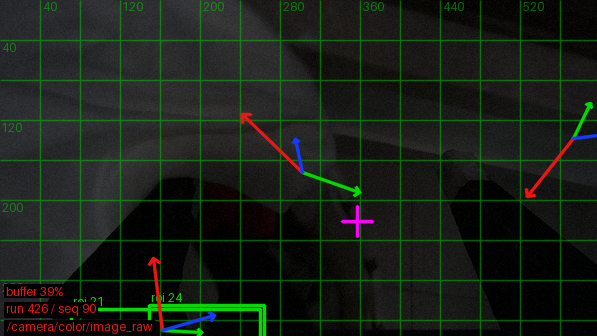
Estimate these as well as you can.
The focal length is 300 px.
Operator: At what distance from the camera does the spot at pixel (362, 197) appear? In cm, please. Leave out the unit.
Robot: 56.0
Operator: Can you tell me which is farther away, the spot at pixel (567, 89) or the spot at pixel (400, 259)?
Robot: spot at pixel (400, 259)
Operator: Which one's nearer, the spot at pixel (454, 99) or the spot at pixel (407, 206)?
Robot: spot at pixel (454, 99)
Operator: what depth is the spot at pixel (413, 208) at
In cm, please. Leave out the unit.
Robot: 56.9
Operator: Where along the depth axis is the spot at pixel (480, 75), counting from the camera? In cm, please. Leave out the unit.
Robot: 34.5
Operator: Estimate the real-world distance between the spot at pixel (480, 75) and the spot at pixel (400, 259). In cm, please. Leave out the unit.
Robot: 33.1
